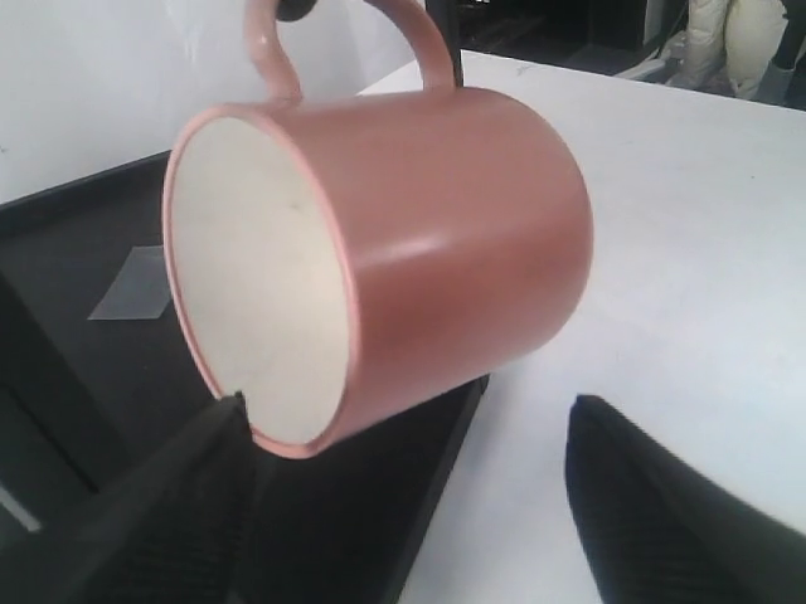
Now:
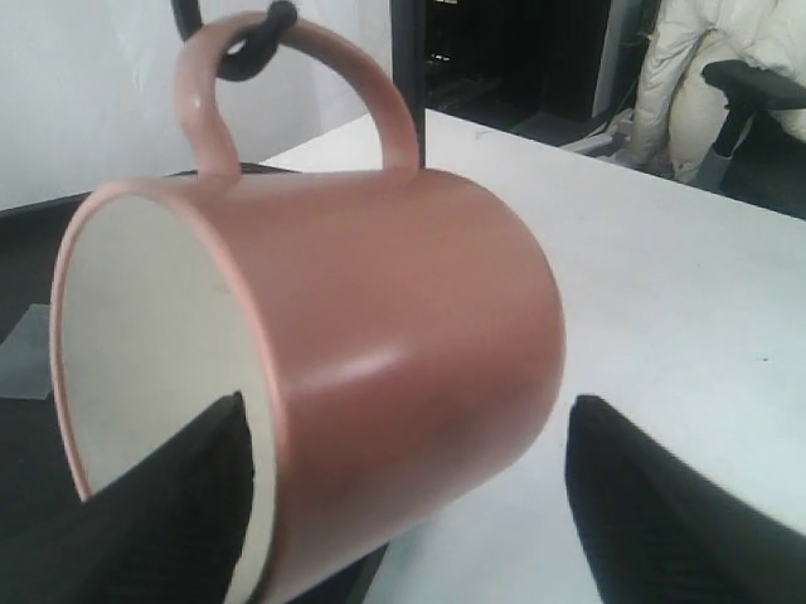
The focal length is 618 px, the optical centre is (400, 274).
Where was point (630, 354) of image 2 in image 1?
[683, 267]
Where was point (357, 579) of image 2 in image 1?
[431, 475]
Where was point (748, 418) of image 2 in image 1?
[804, 318]
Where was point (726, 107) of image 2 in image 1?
[784, 17]
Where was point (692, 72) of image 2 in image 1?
out of view
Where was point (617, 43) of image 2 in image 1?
out of view
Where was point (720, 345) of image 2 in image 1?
[776, 252]
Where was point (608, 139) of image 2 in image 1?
[661, 64]
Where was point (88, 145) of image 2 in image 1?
[152, 117]
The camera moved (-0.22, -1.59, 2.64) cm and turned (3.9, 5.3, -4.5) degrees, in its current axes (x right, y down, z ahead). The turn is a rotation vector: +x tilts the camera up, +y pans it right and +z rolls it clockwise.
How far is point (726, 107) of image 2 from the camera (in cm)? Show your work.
Match in image 1: (784, 17)
Lens distortion: small
With the camera's turn undone = (784, 17) rotated by (-3.9, -5.3, 4.5) degrees = (717, 103)
Disparity in x = 717 − 726 = -9 px, too small to triangulate
Depth ≈ 127.2 cm
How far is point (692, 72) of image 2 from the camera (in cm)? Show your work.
Match in image 1: out of view, so can't triangulate
Depth ≈ 133.7 cm
